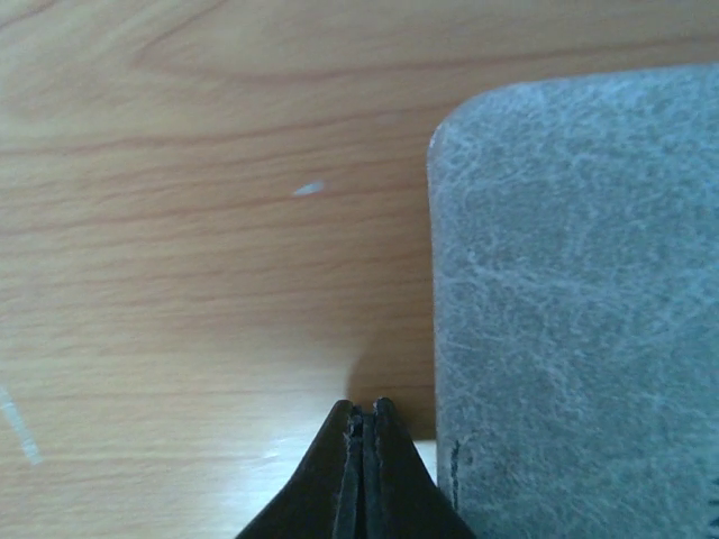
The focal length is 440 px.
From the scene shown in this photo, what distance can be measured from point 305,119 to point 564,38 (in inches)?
1.90

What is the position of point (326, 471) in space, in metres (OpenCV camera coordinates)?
(-0.005, 0.030, 0.064)

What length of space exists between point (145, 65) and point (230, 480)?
9.6cm

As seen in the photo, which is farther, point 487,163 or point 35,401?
point 35,401

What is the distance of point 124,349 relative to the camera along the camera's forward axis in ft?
0.345

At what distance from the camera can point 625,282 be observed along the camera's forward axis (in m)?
0.072

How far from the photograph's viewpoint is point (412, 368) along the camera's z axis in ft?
0.304

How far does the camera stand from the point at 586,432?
7.4cm

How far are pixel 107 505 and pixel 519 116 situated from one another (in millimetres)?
138

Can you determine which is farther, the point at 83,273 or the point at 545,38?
the point at 83,273

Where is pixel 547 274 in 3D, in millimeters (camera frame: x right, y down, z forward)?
(32, 1, 73)

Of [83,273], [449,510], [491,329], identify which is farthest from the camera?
[83,273]

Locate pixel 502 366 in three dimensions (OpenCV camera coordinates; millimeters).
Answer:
(25, 17, 76)

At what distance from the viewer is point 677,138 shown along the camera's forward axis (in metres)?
0.070

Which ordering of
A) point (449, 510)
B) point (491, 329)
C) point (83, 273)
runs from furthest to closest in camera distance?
point (83, 273) → point (491, 329) → point (449, 510)

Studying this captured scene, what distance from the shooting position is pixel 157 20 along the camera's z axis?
0.087 m

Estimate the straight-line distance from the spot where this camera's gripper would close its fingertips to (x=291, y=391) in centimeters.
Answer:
1.8

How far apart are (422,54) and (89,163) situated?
75mm

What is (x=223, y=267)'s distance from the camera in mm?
96

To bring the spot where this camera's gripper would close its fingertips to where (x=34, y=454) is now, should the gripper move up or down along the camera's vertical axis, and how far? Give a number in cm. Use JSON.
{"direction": "down", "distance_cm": 1.8}

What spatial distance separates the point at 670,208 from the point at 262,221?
0.242 ft

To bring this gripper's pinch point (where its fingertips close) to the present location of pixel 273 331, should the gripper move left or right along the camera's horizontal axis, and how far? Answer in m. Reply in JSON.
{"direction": "left", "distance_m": 0.020}

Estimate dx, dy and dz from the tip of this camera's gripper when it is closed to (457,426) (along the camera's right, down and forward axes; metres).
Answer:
(0.016, -0.004, -0.018)

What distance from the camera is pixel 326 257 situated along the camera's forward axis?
91mm

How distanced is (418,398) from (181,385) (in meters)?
0.056

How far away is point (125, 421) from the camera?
4.32 inches

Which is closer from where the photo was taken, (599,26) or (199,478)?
(599,26)
